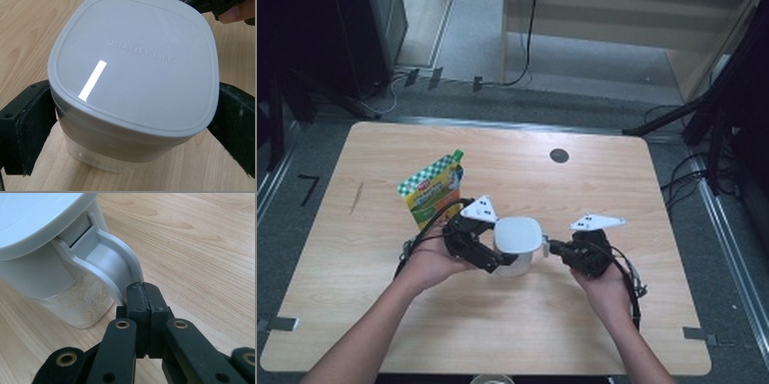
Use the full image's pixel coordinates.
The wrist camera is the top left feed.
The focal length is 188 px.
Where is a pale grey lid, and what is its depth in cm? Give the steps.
Position in the image: (134, 56)
Endpoints: (58, 37), (218, 82)
Size in pixels = √((218 − 58)² + (82 − 37)²) = 166 px
Physical size ≈ 6.9 cm
Distance from the camera = focal length × physical size / size in pixels = 188 × 6.9 / 166 = 7.8 cm
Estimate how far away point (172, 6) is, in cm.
9.2
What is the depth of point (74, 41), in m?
0.08
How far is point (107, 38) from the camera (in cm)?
8.0
